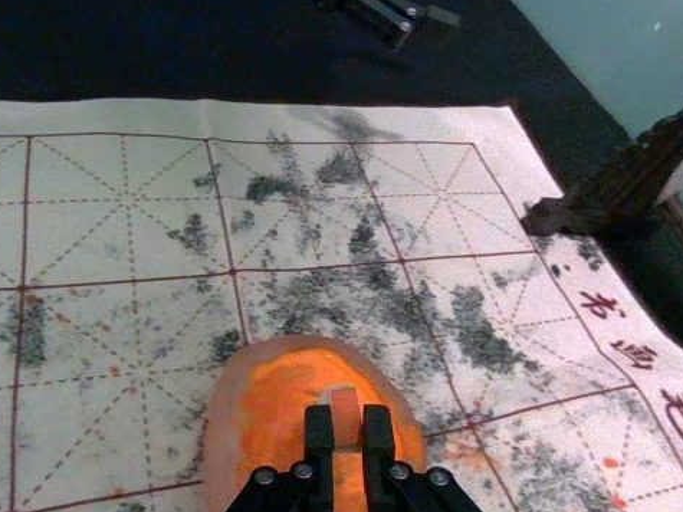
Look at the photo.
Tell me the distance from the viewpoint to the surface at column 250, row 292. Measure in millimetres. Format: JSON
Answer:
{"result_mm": 285}
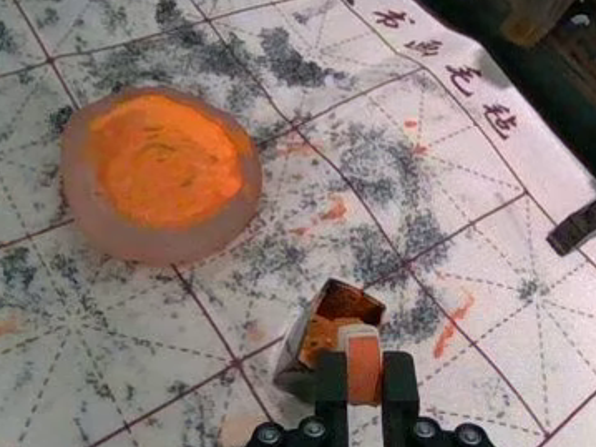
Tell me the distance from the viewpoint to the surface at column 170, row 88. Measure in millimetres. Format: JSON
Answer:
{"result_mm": 344}
